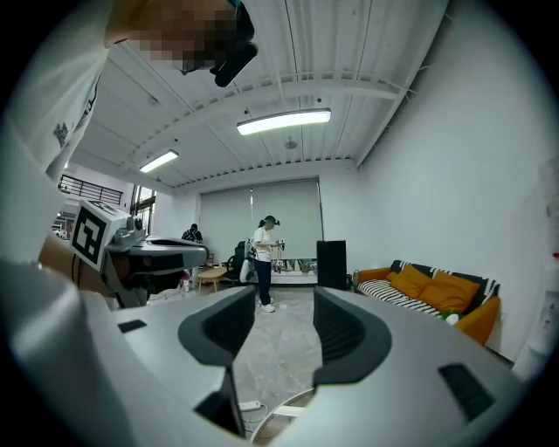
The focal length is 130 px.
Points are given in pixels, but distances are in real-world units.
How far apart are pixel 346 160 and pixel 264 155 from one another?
201.6 centimetres

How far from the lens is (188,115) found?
1414 mm

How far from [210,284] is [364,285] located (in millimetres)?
3518

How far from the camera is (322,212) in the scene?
9.784 feet

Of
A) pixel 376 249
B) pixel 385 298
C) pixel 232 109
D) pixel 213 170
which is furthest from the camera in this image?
pixel 213 170

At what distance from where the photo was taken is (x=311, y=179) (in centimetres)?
331.4

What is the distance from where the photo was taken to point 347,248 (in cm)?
277.0

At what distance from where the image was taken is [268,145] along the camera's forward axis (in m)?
2.424

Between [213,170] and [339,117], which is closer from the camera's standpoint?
[339,117]

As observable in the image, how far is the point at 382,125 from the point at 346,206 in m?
1.814

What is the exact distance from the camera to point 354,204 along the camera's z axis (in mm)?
2846

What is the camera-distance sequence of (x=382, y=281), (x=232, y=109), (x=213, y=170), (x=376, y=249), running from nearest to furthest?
1. (x=232, y=109)
2. (x=382, y=281)
3. (x=376, y=249)
4. (x=213, y=170)

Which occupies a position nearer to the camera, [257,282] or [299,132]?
[299,132]

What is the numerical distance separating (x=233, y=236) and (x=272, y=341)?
9.042 feet

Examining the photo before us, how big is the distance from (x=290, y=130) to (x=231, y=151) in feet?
4.307

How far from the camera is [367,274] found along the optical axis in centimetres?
182.2

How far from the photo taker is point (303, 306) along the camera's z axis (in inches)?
78.88

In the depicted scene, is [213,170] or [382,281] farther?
[213,170]

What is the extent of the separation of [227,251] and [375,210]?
3.748 m

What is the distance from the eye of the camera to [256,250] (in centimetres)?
212.6

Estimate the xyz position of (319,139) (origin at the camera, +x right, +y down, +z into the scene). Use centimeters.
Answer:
(73.2, -164.2, 227.2)

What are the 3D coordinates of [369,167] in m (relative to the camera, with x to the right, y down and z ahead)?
(1.949, -1.254, 2.506)

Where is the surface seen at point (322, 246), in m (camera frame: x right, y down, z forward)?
(0.571, 0.327, 1.778)
